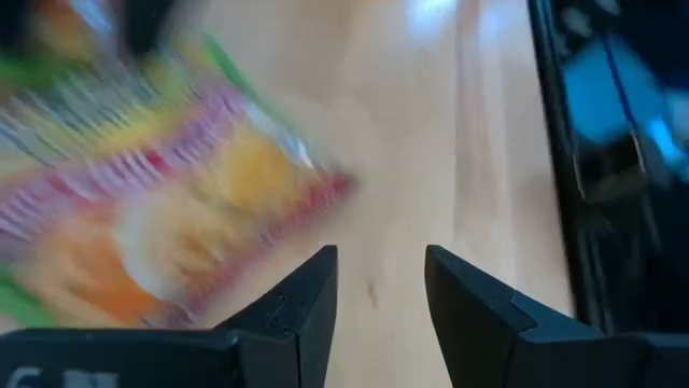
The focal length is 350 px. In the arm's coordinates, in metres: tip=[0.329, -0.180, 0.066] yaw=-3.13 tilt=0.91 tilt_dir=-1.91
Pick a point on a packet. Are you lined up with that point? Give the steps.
Packet: pixel (140, 220)
Going straight down, the gripper lands at: (302, 305)
Error right in the image ≈ -0.082 m
Error up in the image ≈ 0.032 m
Image right, in the arm's axes = (cos(yaw), sin(yaw)) = (cos(-3.13), sin(-3.13)) = (-1.000, -0.012)
Image up, in the arm's axes = (-sin(yaw), cos(yaw)) = (0.012, -1.000)
Move = error right * image right + error up * image up = -0.082 * (-1.000, -0.012) + 0.032 * (0.012, -1.000) = (0.082, -0.031) m
Goal = tip + move = (0.329, -0.180) + (0.082, -0.031) = (0.411, -0.211) m
Distance to move = sqrt(0.082^2 + (-0.031)^2) = 0.088 m
Lined up (within 0.02 m)? 0.088 >= 0.02, so no
